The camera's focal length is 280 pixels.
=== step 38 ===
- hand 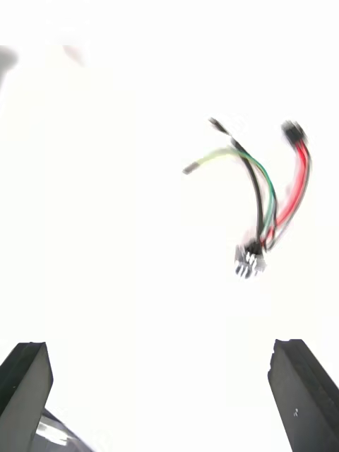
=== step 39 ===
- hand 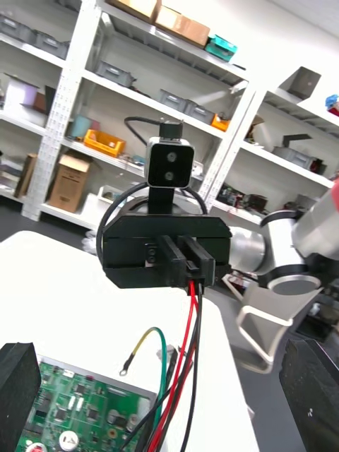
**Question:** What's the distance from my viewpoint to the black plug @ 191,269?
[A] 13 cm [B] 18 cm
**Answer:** B

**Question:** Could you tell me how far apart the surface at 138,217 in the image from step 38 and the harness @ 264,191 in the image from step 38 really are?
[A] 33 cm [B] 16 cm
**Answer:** B

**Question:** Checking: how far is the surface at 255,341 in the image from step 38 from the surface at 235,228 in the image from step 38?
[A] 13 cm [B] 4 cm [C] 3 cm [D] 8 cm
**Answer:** A

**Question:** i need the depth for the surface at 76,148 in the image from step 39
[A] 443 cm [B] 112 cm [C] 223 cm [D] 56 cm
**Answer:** C

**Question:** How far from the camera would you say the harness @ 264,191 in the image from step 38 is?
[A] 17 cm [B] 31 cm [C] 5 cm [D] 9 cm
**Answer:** B

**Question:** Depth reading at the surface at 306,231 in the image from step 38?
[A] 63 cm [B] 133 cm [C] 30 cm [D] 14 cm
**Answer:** C

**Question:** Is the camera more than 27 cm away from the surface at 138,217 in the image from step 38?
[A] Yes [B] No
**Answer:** A

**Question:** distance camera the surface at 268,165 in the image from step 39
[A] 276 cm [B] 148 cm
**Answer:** A

